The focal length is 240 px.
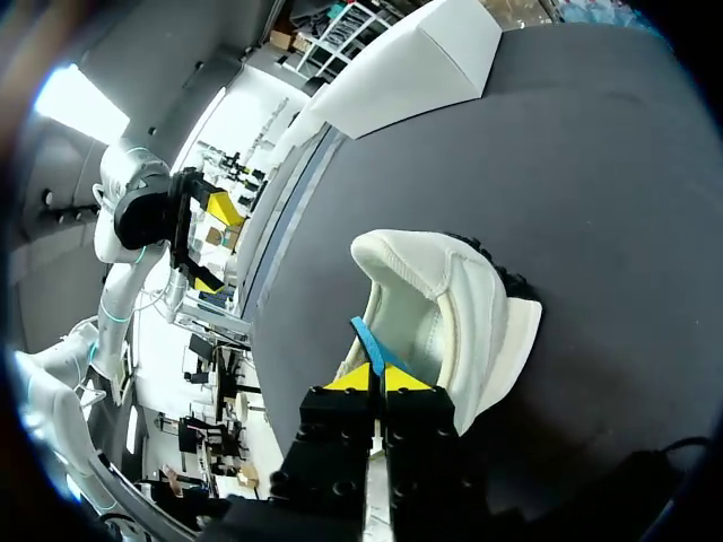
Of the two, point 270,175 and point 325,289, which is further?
point 270,175

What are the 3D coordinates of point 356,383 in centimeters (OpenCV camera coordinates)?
(-0.9, 4.4, 9.2)

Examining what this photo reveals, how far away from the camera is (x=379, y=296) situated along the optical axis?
136 mm

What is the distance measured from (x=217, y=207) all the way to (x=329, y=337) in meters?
0.224

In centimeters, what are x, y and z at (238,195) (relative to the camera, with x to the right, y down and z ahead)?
(-226.9, -133.5, 321.1)

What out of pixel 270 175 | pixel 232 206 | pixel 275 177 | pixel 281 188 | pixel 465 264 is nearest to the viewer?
pixel 465 264

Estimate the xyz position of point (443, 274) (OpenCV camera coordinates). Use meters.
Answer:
(0.027, -0.001, 0.096)

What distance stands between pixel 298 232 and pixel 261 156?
3772mm

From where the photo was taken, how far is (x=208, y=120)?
277.8cm

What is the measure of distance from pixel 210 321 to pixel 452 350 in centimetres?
201.7

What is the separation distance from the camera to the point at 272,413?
40.5cm

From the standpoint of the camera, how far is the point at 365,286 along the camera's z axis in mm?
297

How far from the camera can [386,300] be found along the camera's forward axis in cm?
13.6

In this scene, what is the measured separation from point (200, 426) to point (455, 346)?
14.304 ft

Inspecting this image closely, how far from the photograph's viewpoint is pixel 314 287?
16.12 inches

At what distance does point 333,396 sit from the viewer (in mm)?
80

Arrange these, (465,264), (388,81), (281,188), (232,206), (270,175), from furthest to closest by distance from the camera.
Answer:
(270,175), (281,188), (388,81), (232,206), (465,264)

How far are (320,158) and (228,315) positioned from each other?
1498 mm

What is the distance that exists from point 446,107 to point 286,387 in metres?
0.556

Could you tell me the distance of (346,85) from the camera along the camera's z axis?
0.318 m

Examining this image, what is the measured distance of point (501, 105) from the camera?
0.212m

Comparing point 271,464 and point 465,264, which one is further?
point 271,464

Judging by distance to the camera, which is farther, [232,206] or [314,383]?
[314,383]
